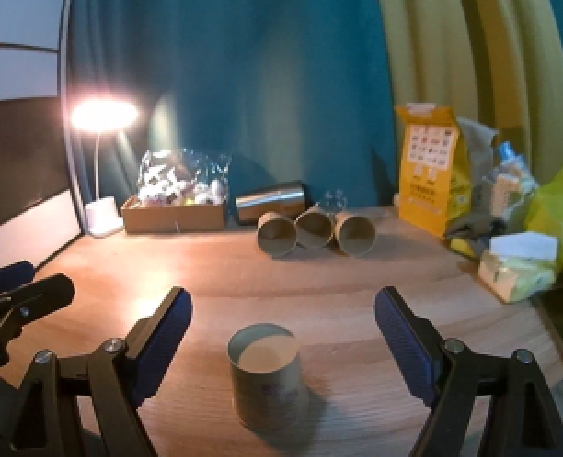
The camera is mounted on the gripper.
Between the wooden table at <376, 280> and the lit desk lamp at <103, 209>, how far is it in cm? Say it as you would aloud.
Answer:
Sixty-five centimetres.
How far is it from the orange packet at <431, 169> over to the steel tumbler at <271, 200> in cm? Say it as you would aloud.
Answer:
Thirty-five centimetres.
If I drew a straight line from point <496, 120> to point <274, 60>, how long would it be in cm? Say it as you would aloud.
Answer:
Sixty-two centimetres.
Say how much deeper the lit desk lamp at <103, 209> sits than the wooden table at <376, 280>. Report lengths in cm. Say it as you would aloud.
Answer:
Twenty centimetres.
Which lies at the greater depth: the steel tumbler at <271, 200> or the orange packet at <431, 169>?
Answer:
The steel tumbler.
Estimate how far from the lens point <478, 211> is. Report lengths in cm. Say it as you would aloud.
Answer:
Forty-eight centimetres.
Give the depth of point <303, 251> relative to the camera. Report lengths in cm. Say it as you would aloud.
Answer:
Fifty centimetres.
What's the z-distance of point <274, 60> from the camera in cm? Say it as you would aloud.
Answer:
Fifty-six centimetres.
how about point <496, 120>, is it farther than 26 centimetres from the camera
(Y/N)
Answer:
Y.
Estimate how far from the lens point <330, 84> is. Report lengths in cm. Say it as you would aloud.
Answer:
Fifty-eight centimetres.
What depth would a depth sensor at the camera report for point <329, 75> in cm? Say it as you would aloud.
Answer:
Fifty-seven centimetres.
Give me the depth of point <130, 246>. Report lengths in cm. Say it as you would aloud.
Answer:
Fifty-four centimetres.
